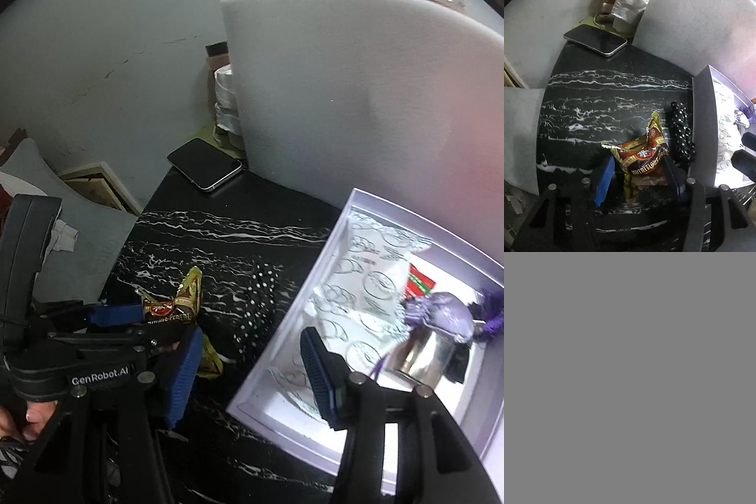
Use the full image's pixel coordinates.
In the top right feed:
Behind the spot at 561,176, at a greater camera distance, sits the spot at 668,126, by 5.6 cm.
Looking through the camera, the crinkled foil snack packet near 640,153 is about 12.4 cm away.
Measured from the camera, the black marbled worktop near 611,97 is 19.3 cm away.
Out of the spot at 544,71 and the spot at 688,77, closest to the camera is the spot at 688,77.
Seen from the camera, the spot at 677,138 lies at a depth of 18.3 cm.
